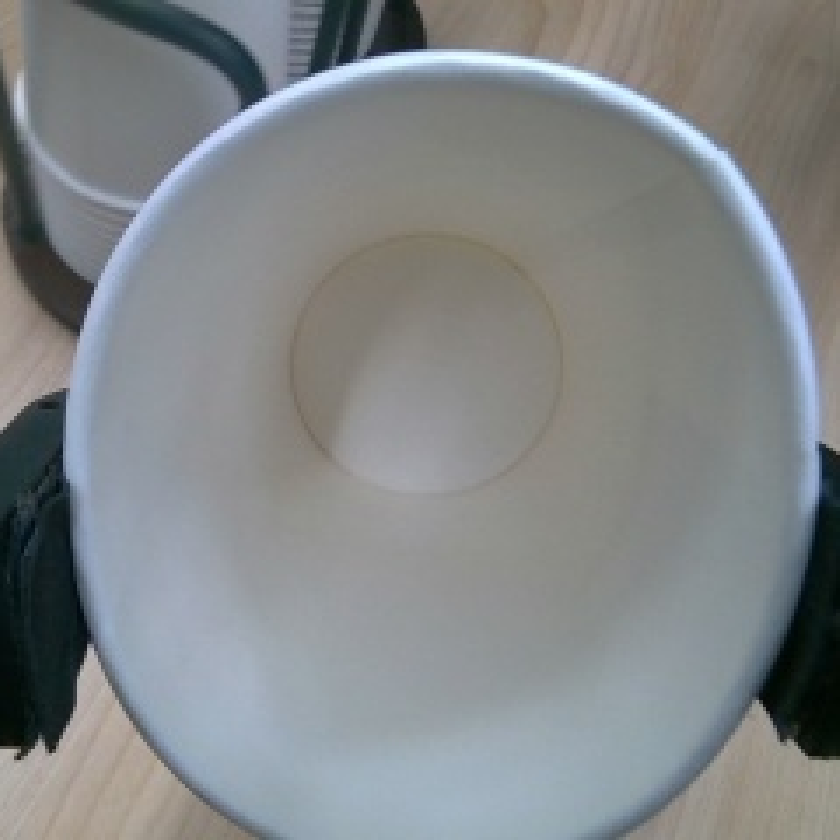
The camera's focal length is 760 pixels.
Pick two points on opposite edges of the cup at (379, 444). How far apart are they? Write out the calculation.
Real size ≈ 7.4 cm
Opposite edges: (68, 444), (813, 444)
Size in pixels = 813 - 68 = 745 px
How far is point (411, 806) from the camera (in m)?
0.082
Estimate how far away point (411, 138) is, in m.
0.083
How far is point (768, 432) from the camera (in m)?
0.077
